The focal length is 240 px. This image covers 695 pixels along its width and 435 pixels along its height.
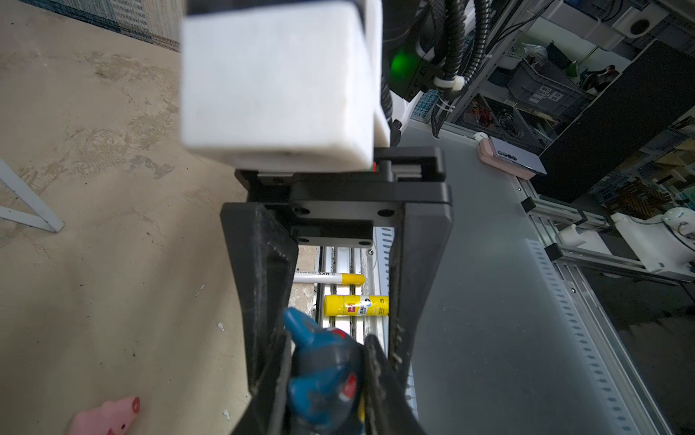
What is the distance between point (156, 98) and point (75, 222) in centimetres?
25.7

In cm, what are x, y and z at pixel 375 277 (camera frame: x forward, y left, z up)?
(38.5, -6.6, -10.0)

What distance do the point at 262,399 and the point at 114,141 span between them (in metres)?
0.470

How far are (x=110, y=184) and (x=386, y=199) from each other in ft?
1.341

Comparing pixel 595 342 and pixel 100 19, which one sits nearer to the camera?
pixel 595 342

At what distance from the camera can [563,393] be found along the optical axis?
14.54 inches

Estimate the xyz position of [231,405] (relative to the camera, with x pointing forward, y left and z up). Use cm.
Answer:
(25.4, 10.6, -19.0)

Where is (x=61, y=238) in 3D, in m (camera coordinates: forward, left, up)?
(0.288, 0.322, -0.032)

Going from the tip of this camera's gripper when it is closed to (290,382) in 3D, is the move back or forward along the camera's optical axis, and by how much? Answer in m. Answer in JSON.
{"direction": "back", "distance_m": 0.021}

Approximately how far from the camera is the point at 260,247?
111 millimetres

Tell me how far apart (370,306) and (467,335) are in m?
0.173

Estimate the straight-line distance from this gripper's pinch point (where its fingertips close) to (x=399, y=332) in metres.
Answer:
0.028

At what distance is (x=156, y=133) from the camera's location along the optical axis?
40.9cm

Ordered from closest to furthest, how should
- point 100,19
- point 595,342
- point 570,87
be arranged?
point 595,342, point 100,19, point 570,87

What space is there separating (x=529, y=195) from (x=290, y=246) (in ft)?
2.445

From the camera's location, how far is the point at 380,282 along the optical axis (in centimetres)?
38.2

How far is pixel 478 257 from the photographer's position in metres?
0.469

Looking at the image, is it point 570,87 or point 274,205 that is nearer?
point 274,205

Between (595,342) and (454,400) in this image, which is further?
(595,342)

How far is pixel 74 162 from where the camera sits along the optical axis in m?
0.341

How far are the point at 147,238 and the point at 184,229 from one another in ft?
0.135

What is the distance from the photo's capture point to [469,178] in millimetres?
606

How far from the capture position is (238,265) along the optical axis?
110 mm

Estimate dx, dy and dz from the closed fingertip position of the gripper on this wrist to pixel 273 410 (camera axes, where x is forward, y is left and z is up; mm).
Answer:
(-33, 14, 3)

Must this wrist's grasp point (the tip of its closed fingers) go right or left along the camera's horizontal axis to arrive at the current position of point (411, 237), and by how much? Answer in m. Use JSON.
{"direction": "right", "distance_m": 0.032}

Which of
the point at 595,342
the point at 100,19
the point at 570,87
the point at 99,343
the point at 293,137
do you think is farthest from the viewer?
the point at 570,87

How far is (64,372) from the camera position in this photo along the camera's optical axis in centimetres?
23.1
